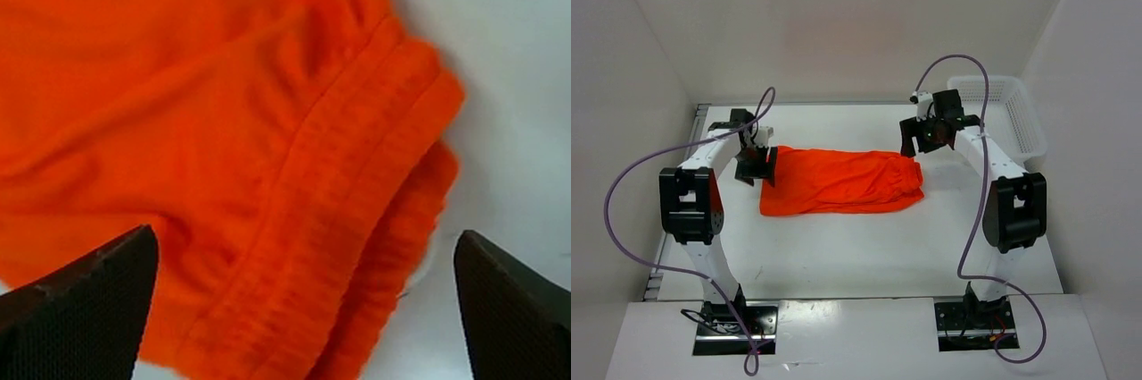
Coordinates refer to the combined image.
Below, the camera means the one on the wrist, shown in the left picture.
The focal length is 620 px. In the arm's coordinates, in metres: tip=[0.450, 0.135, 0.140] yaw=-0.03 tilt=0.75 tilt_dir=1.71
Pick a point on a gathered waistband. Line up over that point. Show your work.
Gathered waistband: at (332, 244)
Spot straight below the gripper: (349, 184)
Error right in the picture ≈ -0.006 m
Error up in the picture ≈ -0.023 m
Picture right, in the arm's axes = (cos(yaw), sin(yaw)) = (cos(-0.03), sin(-0.03)) = (1.000, -0.030)
Picture up, in the arm's axes = (-sin(yaw), cos(yaw)) = (0.030, 1.000)
Move = error right · picture right + error up · picture up = -0.006 · (1.000, -0.030) + (-0.023) · (0.030, 1.000) = (-0.007, -0.023) m
Goal = tip + move = (0.450, 0.135) + (-0.007, -0.023) = (0.443, 0.112) m
Length of the move = √((-0.007)² + (-0.023)²) = 0.024 m
Already lined up (within 0.02 m)? 0.024 ≥ 0.02, so no
